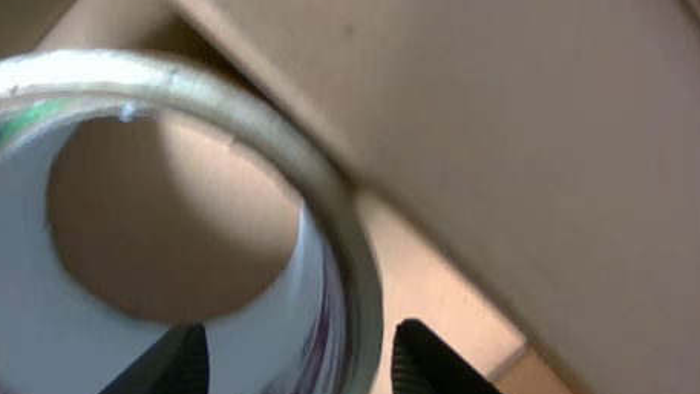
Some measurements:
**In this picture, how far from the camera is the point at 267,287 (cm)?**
Roughly 16.2cm.

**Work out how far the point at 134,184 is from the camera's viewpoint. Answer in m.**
It's about 0.144m away.

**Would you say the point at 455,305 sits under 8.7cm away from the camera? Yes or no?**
no

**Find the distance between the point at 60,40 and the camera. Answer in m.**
Looks like 0.127m.

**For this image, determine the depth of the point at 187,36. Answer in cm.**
The depth is 13.4cm.

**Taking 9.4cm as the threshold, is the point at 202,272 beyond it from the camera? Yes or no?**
yes

